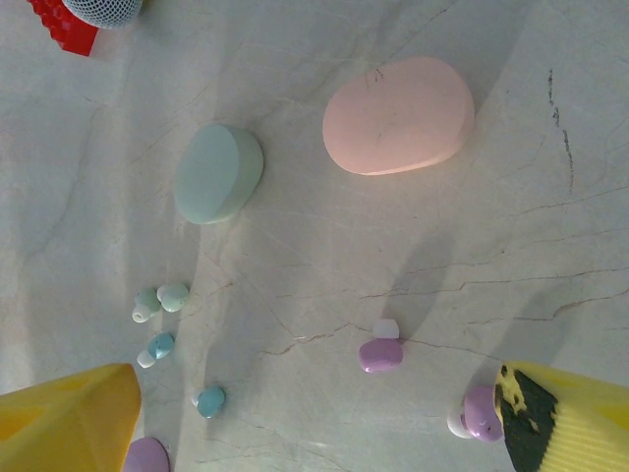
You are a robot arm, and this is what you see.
how much to move the arm left or right and up or down so it lines up with the pink case at (397, 116)
(in centimeters)
3.1 cm right and 4.9 cm up, then it's aligned.
how much to move the arm left or right and up or down so it lines up with the mint case at (218, 172)
(in centimeters)
5.0 cm left and 1.4 cm up, then it's aligned.
Is 10 cm more than the distance from the fingertips to the mint earbuds? (yes/no)
No.
would 30 cm of forward travel leave the gripper short of the mint case at (218, 172)
(yes/no)
No.
The pink case at (397, 116): still ahead of the fingertips after they advance 6 cm in the direction they face? (yes/no)
Yes.
